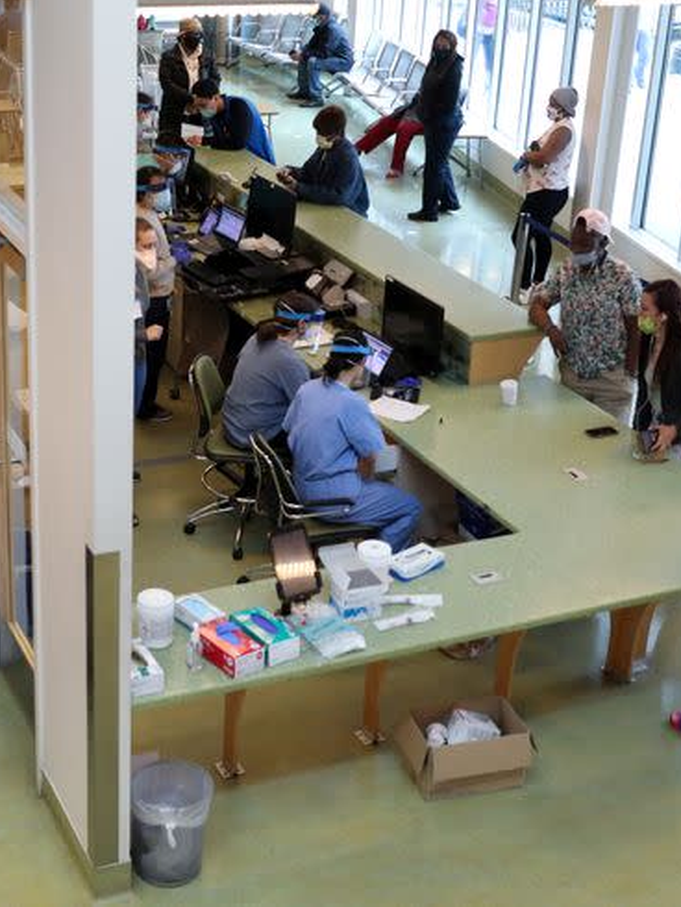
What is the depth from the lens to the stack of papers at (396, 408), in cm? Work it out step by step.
Edges: (369, 402), (425, 413)
True size parallel to the image plane ≈ 28.1 cm
Size in pixels = √((425 - 369)² + (413 - 402)²) = 57 px
Focal length ≈ 1450 px
Depth = focal length × true size / size in pixels = 1450 × 28.1 / 57 = 714.8 cm
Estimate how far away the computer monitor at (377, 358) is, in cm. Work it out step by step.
Edges: (376, 337), (376, 377)
True size parallel to the image plane ≈ 20.7 cm
Size in pixels = 377 - 337 = 40 px
Depth = focal length × true size / size in pixels = 1450 × 20.7 / 40 = 750.4 cm
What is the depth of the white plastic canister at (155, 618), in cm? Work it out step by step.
Edges: (155, 587), (155, 650)
True size parallel to the image plane ≈ 21.7 cm
Size in pixels = 650 - 587 = 63 px
Depth = focal length × true size / size in pixels = 1450 × 21.7 / 63 = 499.4 cm
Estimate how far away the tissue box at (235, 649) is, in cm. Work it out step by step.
Edges: (201, 625), (258, 671)
True size parallel to the image plane ≈ 25.3 cm
Size in pixels = √((258 - 201)² + (671 - 625)²) = 73 px
Depth = focal length × true size / size in pixels = 1450 × 25.3 / 73 = 502.5 cm
